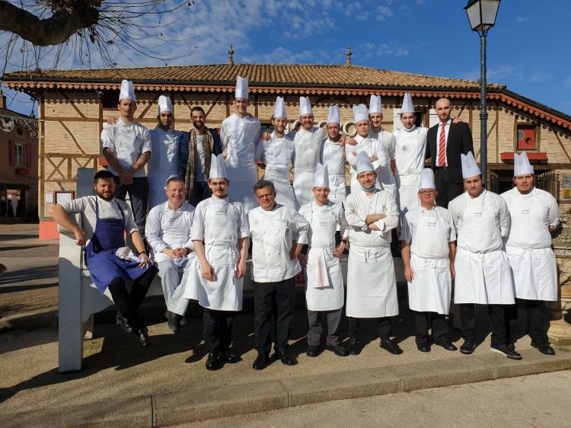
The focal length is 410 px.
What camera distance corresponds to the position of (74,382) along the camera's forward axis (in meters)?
3.53

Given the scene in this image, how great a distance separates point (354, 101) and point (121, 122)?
12.8 m

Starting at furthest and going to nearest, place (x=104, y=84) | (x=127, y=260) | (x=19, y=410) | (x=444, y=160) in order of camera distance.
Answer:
1. (x=104, y=84)
2. (x=444, y=160)
3. (x=127, y=260)
4. (x=19, y=410)

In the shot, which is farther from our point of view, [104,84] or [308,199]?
[104,84]

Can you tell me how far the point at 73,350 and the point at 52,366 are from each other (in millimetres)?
376

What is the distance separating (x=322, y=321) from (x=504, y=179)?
50.8 ft

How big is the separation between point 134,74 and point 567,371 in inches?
664

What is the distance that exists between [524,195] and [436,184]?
1.21 metres

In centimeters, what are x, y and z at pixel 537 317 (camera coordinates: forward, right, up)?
(430, 265, -109)

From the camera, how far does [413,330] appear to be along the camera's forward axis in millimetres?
5051

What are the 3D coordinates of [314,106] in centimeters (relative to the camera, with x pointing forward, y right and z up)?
(1617, 116, 426)

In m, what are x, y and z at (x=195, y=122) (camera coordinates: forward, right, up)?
(5.21, -1.15, 1.17)

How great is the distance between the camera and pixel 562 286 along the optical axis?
4.43m

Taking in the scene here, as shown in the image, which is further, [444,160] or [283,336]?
[444,160]

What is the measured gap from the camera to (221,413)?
9.93 feet

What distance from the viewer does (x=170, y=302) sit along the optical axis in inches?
152

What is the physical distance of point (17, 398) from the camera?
3219mm

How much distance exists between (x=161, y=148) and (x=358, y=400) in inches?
150

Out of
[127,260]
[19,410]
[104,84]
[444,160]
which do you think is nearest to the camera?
[19,410]

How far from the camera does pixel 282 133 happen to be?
5609 mm

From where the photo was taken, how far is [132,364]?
13.0 feet

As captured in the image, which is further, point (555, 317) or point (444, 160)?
point (444, 160)

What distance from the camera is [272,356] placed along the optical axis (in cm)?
408
